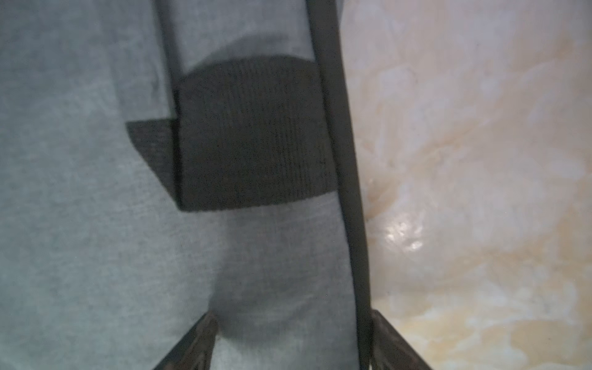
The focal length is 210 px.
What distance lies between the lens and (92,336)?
3.71 inches

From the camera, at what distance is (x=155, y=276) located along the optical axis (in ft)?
0.279

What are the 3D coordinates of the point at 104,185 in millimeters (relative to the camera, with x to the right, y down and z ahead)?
(-72, -3, 79)

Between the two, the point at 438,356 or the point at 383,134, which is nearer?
the point at 383,134

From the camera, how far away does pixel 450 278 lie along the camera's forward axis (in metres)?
0.091

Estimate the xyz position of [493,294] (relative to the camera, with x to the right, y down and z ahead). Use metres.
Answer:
(0.087, 0.041, 0.089)

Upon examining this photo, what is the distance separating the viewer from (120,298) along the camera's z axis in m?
0.089

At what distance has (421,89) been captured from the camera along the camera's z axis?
75mm

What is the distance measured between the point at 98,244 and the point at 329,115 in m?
0.102

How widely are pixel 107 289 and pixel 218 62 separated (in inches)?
3.83

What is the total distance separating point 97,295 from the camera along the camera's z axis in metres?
0.089

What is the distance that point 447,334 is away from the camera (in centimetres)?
9.7

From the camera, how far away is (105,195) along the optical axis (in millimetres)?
80

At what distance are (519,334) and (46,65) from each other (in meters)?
0.209

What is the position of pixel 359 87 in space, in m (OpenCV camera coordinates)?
(0.025, -0.037, 0.078)

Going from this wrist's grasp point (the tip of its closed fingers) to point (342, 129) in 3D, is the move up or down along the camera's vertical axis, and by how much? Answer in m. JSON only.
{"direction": "up", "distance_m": 0.071}

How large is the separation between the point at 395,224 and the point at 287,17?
0.082 metres

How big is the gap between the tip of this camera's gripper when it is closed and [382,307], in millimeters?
43

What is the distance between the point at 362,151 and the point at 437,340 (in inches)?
3.64

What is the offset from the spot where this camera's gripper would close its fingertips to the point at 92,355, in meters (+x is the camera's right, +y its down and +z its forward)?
(-0.094, 0.020, 0.001)

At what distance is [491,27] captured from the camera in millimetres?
67

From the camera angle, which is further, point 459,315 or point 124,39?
point 459,315

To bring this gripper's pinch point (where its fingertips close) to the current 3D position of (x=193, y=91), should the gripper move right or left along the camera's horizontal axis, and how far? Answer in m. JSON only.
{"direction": "left", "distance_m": 0.033}

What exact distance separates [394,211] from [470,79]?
1.97 inches
